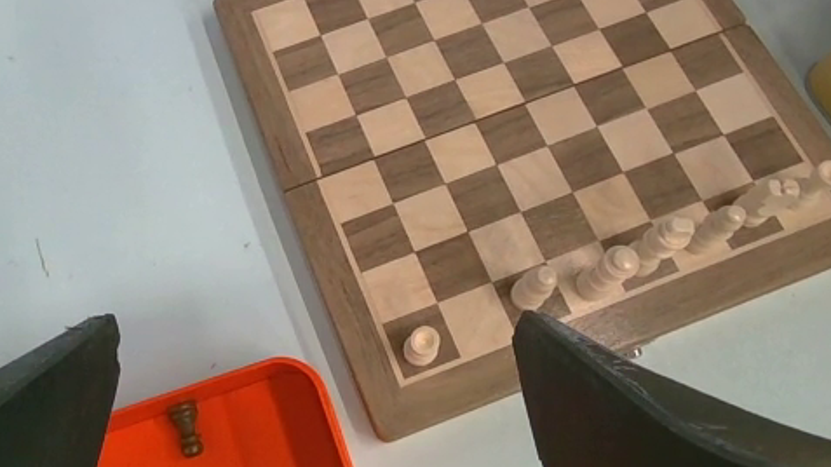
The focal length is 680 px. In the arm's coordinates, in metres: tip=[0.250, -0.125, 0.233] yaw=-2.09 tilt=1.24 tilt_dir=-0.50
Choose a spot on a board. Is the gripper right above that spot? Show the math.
Board: pixel (523, 79)
Going straight down, the gripper lands at: (353, 425)
Offset right in the picture ≈ 0.102 m
Offset up in the picture ≈ 0.188 m
Picture right, in the arm's axes = (cos(yaw), sin(yaw)) = (cos(-2.09), sin(-2.09)) = (-0.496, -0.868)
Picture up, in the arm's axes = (-sin(yaw), cos(yaw)) = (0.868, -0.496)
Move = offset right × picture right + offset up × picture up = 0.102 × (-0.496, -0.868) + 0.188 × (0.868, -0.496) = (0.113, -0.182) m
Goal = tip + move = (0.250, -0.125) + (0.113, -0.182) = (0.363, -0.307) m
Distance to move = √(0.113² + (-0.182)²) = 0.214 m
Lined up (within 0.02 m)? 0.214 ≥ 0.02, so no
